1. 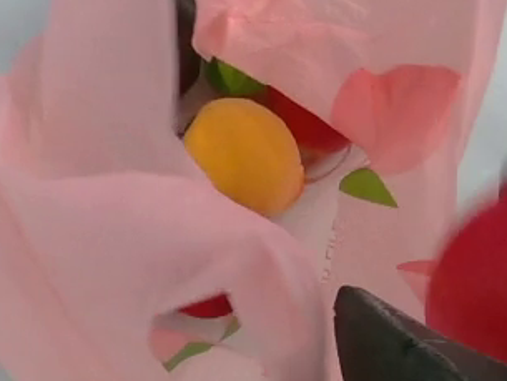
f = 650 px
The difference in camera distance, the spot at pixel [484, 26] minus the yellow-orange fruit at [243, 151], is -82 millimeters.
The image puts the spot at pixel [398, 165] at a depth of 292 millimeters.
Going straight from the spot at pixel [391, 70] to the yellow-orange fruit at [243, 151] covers 104 millimeters.
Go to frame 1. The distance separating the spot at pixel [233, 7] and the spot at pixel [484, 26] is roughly 114 millimeters.
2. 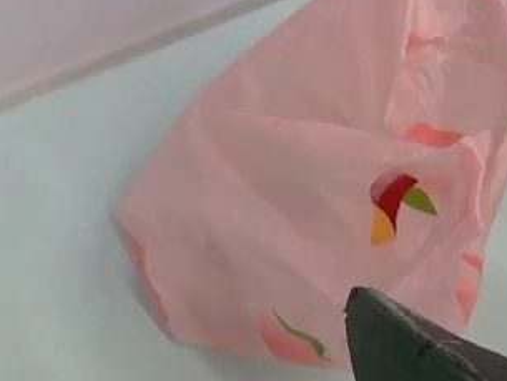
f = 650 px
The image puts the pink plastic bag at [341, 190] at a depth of 400 millimeters.
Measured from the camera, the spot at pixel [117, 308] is 558 millimeters away.
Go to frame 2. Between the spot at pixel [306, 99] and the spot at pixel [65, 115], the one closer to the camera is the spot at pixel [306, 99].
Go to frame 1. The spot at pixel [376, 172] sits 298 millimeters from the camera.
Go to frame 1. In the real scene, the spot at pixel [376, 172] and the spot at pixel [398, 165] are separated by 11 millimeters, point to point.
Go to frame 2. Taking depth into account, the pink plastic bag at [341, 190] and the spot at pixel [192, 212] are 121 millimeters apart.
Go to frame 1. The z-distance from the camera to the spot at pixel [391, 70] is 322 millimeters.
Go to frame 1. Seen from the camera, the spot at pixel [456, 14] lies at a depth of 310 millimeters.
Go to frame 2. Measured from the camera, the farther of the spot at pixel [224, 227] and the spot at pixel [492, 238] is the spot at pixel [492, 238].
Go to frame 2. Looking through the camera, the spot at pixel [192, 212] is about 472 millimeters away.
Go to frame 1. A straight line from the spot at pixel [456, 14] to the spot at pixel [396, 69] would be 34 millimeters long.
